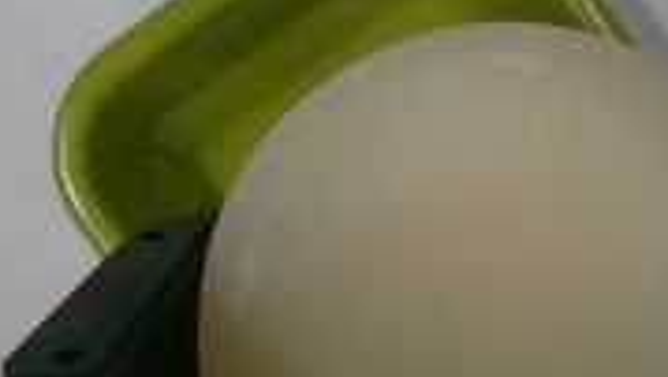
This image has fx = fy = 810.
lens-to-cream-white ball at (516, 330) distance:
7.2 cm.
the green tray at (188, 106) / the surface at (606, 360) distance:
10.1 cm.
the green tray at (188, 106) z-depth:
15.2 cm.
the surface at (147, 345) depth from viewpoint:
7.2 cm.
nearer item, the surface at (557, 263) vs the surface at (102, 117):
The surface at (557, 263).
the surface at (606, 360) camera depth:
7.0 cm.
